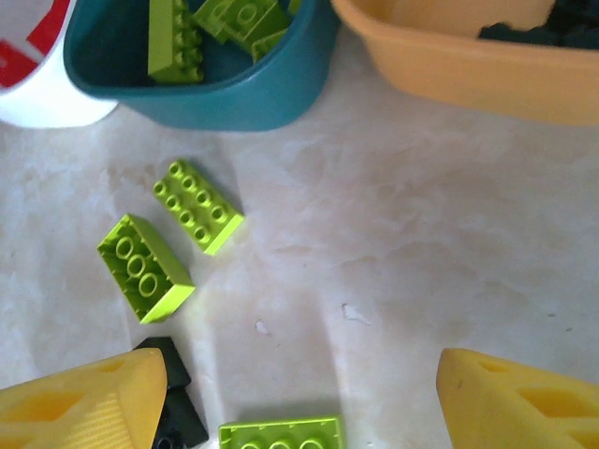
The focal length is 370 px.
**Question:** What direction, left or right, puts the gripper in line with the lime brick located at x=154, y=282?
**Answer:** left

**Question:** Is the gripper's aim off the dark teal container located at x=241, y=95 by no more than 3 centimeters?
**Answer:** no

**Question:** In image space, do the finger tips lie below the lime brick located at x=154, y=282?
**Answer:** yes

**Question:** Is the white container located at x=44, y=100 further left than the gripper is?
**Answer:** yes

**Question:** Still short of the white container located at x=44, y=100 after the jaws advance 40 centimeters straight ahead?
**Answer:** no

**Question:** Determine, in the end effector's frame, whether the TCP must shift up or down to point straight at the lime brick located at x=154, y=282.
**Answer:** down

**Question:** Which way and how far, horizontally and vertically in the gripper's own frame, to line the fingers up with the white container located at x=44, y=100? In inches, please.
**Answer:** left 6.9 inches and up 1.7 inches

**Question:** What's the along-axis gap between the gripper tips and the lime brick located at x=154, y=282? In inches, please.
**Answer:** 4.5 inches

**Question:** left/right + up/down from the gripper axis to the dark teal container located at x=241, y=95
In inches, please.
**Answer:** left 1.1 inches and up 2.1 inches

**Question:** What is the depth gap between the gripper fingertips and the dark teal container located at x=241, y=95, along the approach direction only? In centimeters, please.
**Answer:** 11.7 centimeters

